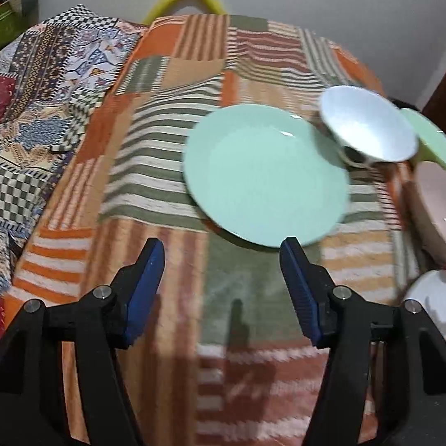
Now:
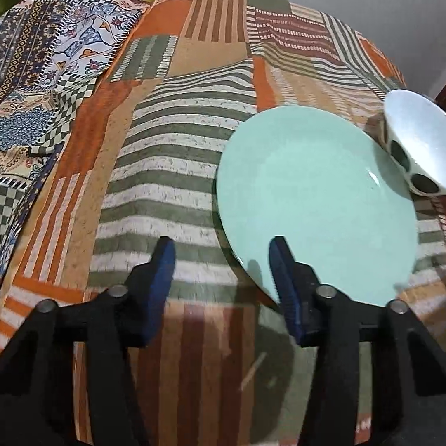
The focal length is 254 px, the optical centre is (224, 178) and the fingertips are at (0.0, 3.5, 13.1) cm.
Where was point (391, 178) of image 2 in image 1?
[327, 154]
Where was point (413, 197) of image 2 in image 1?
[348, 168]
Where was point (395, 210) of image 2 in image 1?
[326, 177]
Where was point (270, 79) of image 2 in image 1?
[236, 88]
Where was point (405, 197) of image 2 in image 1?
[339, 167]
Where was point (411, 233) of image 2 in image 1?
[341, 193]
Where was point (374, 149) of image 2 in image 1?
[313, 133]
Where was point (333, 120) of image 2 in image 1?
[275, 113]
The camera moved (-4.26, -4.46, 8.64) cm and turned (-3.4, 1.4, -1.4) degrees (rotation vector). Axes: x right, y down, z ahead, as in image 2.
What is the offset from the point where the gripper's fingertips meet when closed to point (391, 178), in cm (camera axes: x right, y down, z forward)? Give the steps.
Match in image 1: (327, 154)
Lens distortion: too large to triangulate
Depth by eye ≈ 20.9 cm
Right of the camera ≈ 16.3 cm
Down from the camera ≈ 0.1 cm
Offset = (right, down, depth) − fingertips = (16.3, 0.1, 20.9) − (0.0, 3.5, 13.1) = (16.3, -3.4, 7.8) cm
Between the fingers? no
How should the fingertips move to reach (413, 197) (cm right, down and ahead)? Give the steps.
Match in image 1: (348, 168)
Lens distortion: too large to triangulate
Depth by eye ≈ 20.6 cm
Right of the camera ≈ 19.2 cm
Down from the camera ≈ 2.0 cm
Offset = (right, down, depth) − fingertips = (19.2, 2.0, 20.6) − (0.0, 3.5, 13.1) = (19.2, -1.5, 7.5) cm
Between the fingers? no
